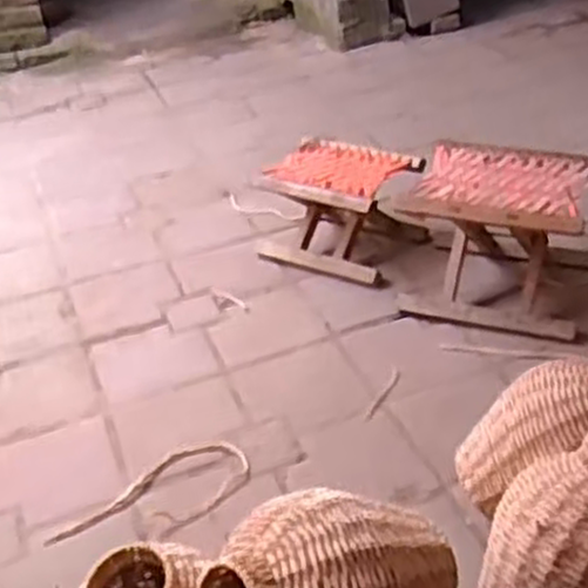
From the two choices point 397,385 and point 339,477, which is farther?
point 397,385

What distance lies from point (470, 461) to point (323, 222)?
835 mm

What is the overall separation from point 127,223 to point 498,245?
0.853 meters

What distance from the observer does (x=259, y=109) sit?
2.656m

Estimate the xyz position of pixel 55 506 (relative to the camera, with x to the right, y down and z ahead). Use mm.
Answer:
(-344, 307, 1343)

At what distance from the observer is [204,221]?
2069 millimetres

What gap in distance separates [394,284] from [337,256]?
0.134m

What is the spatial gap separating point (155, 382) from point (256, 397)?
0.619 ft

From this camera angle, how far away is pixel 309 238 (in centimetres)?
187.5

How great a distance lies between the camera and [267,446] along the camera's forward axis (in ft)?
4.592

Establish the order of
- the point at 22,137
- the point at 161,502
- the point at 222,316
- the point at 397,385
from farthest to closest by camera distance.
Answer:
the point at 22,137 → the point at 222,316 → the point at 397,385 → the point at 161,502

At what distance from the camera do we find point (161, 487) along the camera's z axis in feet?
4.419

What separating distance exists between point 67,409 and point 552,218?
862 mm

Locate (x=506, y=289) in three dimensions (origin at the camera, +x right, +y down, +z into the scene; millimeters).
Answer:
(433, -9, 1809)

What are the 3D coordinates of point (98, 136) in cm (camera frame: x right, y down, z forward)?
(-55.5, -44.7, 256.5)

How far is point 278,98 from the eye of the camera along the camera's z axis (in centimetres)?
275.7

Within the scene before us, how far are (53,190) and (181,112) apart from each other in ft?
1.762

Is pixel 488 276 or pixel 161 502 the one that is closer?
pixel 161 502

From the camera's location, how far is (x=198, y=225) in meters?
2.041

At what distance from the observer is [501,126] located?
254.0 cm

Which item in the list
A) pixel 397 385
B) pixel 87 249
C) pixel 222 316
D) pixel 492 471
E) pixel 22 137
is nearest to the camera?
pixel 492 471

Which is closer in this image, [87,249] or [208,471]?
[208,471]

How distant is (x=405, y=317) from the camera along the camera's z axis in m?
1.655
